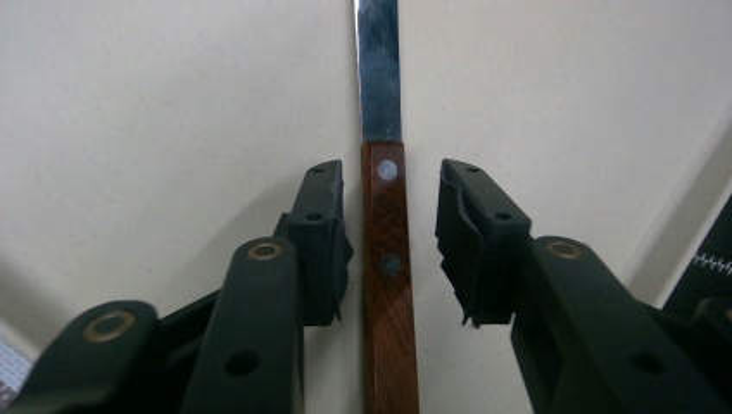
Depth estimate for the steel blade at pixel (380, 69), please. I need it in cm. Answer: 12.4 cm.
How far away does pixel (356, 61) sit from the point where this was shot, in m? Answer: It's 0.126 m away.
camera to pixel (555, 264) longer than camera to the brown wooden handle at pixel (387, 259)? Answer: No.
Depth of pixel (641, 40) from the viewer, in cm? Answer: About 15.3 cm.
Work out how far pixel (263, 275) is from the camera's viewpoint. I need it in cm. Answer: It's 6.7 cm away.
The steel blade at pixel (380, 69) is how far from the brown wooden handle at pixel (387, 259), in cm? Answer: I'd say 6.4 cm.
